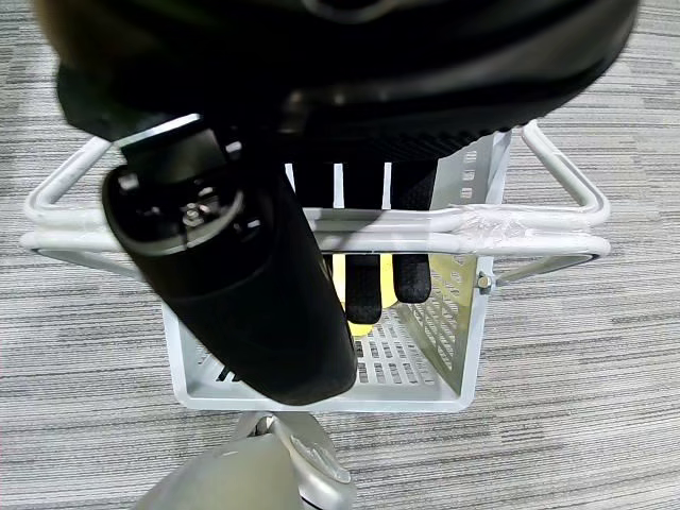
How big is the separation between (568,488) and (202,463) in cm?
71.7

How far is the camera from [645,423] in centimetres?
61.8

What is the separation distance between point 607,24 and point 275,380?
0.09 meters

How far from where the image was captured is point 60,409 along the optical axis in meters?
0.56

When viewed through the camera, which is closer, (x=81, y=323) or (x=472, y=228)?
(x=472, y=228)

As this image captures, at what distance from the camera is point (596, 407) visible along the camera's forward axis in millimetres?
621

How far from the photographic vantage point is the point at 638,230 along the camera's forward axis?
72.4 cm

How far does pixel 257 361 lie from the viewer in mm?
67

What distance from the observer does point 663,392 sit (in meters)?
0.64

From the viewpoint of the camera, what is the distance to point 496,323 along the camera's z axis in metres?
0.65

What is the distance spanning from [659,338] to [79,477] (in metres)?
1.13

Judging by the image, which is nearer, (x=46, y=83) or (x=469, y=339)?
(x=469, y=339)

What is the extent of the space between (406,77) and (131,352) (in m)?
0.69

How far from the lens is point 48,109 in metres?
0.69

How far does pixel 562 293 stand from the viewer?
0.68 metres

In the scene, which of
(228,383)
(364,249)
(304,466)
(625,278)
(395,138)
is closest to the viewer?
(395,138)

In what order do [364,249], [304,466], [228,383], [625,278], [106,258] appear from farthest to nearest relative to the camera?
[625,278], [228,383], [304,466], [106,258], [364,249]

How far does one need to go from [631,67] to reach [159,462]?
1.44 m

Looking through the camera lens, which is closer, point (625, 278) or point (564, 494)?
point (564, 494)

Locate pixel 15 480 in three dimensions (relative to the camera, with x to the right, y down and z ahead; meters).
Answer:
(-0.544, 0.365, 0.526)

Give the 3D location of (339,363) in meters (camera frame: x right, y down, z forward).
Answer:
(0.000, 0.024, 0.079)

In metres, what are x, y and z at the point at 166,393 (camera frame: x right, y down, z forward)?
(-0.308, 0.231, 0.577)

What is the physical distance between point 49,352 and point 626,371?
1.11m
